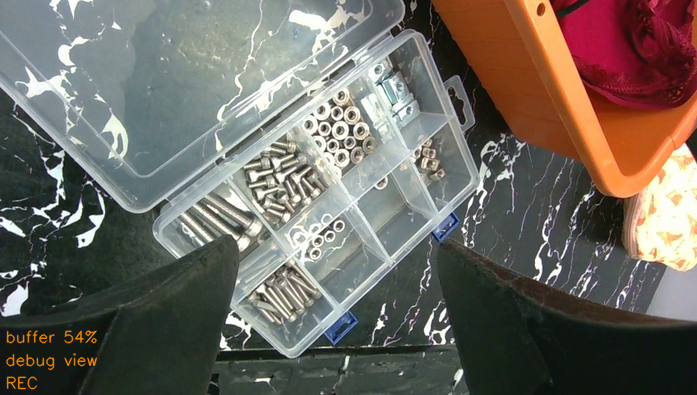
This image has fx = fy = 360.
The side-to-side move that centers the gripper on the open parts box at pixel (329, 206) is 0.7 cm left.
